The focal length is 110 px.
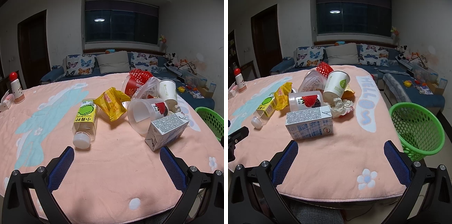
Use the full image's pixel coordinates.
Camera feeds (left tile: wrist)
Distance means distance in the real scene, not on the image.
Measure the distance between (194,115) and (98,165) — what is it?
395 mm

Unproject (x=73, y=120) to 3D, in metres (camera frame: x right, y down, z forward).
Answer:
(-0.127, 0.026, 0.333)

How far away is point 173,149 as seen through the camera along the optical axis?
22.6 centimetres

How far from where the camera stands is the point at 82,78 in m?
1.621

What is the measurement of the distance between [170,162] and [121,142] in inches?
7.25

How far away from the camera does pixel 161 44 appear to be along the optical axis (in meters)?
2.304

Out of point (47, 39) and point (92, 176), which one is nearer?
point (92, 176)

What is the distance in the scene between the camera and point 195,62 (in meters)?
1.373

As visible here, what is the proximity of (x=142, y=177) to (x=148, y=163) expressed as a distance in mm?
36

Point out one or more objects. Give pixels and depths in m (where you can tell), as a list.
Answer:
- milk carton (166, 133): 0.194 m
- small box (5, 103)
- lemon drink bottle (85, 123): 0.261 m
- red tub (131, 86): 0.394 m
- red-capped white bottle (16, 89)
- yellow wrapper (112, 103): 0.304 m

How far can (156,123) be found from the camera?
211 millimetres

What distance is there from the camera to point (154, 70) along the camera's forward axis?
1.920 m

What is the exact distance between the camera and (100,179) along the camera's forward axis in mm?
179

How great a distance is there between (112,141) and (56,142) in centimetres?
15.6

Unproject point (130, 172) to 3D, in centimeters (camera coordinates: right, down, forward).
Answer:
(3.7, 12.3, 19.0)

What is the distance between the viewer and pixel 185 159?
19.7cm

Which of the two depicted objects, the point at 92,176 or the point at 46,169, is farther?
the point at 92,176

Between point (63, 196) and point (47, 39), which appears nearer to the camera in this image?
point (63, 196)
